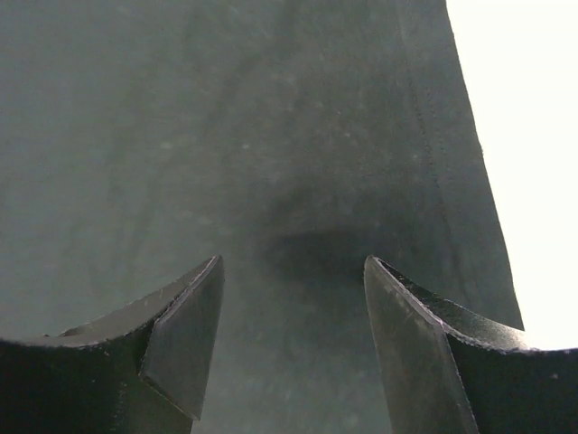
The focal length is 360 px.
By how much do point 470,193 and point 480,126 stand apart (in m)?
0.03

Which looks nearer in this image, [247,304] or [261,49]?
[261,49]

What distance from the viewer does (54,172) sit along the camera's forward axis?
0.630ft

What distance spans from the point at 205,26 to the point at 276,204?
0.08 metres

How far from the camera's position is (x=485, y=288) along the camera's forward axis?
14.8 cm

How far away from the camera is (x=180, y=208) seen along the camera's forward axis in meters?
0.18

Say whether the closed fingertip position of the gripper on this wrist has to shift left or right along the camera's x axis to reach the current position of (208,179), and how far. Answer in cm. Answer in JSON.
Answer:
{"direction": "left", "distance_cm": 4.1}

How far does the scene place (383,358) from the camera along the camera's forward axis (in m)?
0.12

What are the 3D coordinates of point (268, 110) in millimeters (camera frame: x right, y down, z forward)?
(-12, -49, 154)

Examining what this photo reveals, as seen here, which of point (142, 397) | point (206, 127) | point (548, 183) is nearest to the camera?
point (142, 397)

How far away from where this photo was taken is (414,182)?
0.15 m

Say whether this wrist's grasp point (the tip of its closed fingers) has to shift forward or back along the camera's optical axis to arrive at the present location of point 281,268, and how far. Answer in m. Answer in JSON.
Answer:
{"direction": "forward", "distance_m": 0.021}

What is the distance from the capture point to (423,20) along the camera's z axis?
5.17 inches

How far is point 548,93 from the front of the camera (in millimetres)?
127

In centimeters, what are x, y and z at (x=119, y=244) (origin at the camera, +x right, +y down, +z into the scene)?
(-9.6, 1.2, 19.2)

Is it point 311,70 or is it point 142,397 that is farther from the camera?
point 311,70

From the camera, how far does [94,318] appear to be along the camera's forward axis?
210mm

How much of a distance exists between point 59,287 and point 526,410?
0.782 feet

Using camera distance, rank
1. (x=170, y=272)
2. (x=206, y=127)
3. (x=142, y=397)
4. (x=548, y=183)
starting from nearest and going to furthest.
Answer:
1. (x=142, y=397)
2. (x=548, y=183)
3. (x=206, y=127)
4. (x=170, y=272)

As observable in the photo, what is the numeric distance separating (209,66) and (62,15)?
0.08 m

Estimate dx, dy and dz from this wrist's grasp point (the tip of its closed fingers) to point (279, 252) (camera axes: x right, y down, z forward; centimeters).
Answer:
(-0.7, -0.4, 1.9)

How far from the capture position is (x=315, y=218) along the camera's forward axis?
0.16m

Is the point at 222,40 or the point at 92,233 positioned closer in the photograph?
the point at 222,40

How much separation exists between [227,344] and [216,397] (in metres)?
0.04

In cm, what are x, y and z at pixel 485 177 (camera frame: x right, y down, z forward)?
(7.4, -1.8, 13.8)

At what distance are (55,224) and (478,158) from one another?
21.9cm

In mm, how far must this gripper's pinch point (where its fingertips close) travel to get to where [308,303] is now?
31
